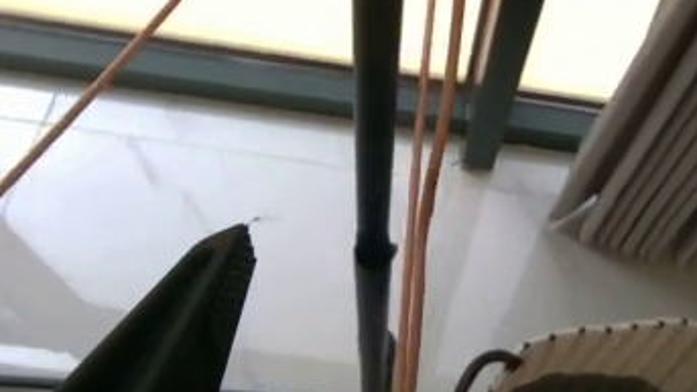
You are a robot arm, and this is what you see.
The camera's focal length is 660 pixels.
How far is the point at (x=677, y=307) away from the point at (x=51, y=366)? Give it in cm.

Around 105.4 cm

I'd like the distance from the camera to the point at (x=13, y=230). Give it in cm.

Around 113.0 cm

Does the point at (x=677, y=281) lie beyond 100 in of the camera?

No

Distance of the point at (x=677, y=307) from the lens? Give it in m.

Around 1.110 m

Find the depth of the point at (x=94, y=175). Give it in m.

Around 1.157 m

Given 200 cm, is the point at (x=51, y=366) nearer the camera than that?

Yes

